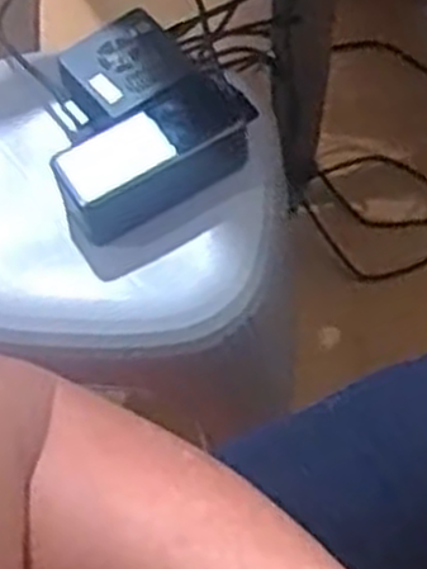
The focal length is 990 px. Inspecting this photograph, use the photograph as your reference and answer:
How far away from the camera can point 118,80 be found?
0.670 meters

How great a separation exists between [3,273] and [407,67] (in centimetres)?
58.9

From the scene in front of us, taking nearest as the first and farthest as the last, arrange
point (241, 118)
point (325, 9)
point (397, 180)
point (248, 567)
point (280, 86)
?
point (248, 567)
point (241, 118)
point (325, 9)
point (280, 86)
point (397, 180)

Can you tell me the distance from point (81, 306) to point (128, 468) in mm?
363

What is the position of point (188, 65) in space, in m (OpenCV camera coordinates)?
(-0.017, -0.150, 0.674)

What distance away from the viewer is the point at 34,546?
29.6 centimetres

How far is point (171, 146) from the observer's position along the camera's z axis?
648 mm

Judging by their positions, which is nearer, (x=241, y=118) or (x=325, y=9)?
(x=241, y=118)

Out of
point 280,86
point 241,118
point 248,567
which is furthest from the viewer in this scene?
point 280,86

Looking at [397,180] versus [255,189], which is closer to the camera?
[255,189]

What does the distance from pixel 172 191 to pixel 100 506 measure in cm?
39.1

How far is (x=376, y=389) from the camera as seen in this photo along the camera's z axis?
1.651 ft

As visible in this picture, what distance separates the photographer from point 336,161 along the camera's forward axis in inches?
40.72

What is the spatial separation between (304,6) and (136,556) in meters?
0.583

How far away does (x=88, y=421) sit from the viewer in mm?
324

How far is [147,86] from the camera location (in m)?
0.667

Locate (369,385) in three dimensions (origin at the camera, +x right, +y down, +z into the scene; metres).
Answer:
(0.080, 0.051, 0.507)

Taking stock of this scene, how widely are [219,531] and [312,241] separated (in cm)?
69.6

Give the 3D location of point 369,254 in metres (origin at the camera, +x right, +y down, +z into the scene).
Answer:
(0.154, -0.030, 0.979)

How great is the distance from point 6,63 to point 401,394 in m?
0.393

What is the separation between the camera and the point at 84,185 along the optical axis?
2.102 ft

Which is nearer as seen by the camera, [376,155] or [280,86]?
[280,86]

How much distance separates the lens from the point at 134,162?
639 millimetres
